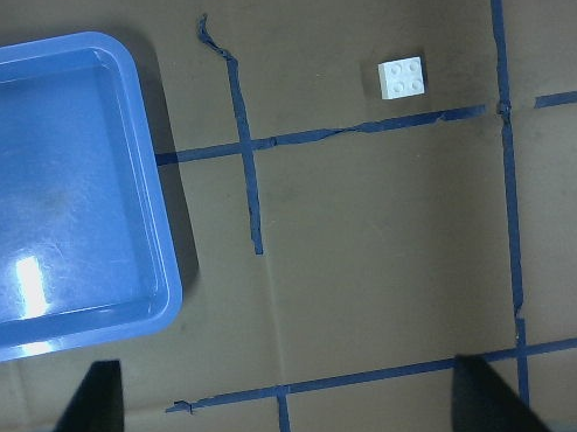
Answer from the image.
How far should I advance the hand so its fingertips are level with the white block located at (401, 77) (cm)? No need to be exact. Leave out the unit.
32
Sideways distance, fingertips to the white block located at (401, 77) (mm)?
right by 121
